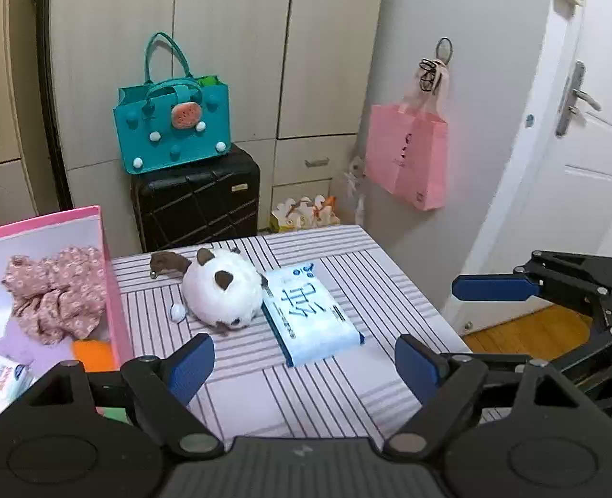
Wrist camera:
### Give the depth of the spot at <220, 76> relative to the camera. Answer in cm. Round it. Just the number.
96

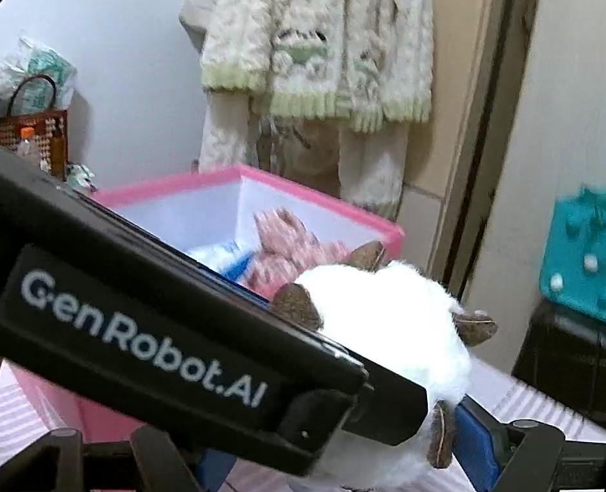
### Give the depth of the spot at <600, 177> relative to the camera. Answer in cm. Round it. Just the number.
87

